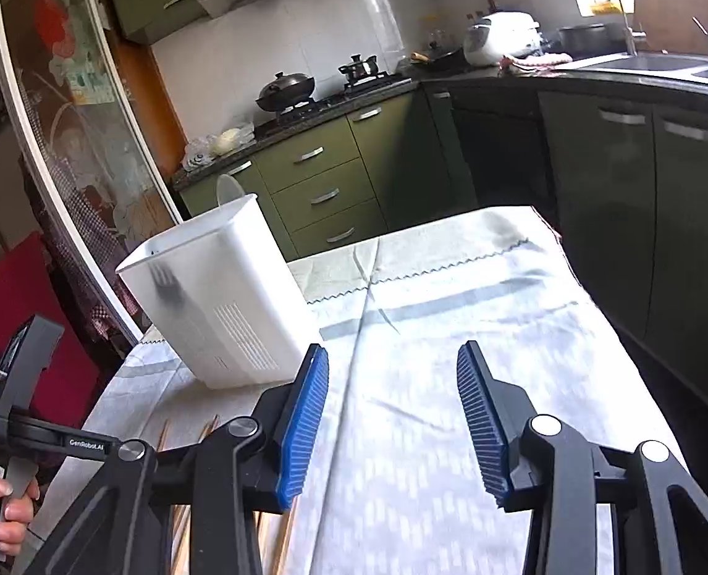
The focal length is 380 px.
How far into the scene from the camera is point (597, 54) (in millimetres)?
920

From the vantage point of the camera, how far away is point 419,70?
179.8 centimetres

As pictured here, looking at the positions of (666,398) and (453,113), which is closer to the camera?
(666,398)

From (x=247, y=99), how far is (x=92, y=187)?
1.25m

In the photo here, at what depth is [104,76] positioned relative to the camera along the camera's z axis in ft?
3.80

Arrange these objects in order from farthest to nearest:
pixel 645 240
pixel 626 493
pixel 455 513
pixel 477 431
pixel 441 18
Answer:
pixel 441 18
pixel 645 240
pixel 455 513
pixel 477 431
pixel 626 493

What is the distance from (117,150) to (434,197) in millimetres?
1498

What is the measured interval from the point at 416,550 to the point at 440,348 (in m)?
0.17

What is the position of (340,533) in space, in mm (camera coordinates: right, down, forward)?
(-12, 152, 200)

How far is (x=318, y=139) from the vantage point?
5.360 ft

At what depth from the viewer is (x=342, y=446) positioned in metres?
0.26

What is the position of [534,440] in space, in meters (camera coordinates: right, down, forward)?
(0.038, 0.034, 0.070)

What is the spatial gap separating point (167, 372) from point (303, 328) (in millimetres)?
228

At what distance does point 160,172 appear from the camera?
1.55m

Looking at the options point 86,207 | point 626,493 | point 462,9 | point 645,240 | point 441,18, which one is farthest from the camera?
point 441,18

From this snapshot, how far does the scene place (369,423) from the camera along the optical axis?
26.5 centimetres

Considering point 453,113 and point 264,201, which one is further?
point 264,201

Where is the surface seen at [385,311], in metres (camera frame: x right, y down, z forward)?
(0.030, 0.023, 0.369)

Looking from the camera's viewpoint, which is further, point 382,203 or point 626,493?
point 382,203

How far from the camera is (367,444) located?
0.823 ft

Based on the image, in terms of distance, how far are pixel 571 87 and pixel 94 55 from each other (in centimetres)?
171.0

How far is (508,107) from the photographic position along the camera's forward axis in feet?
3.28

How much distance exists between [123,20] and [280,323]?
1977 mm
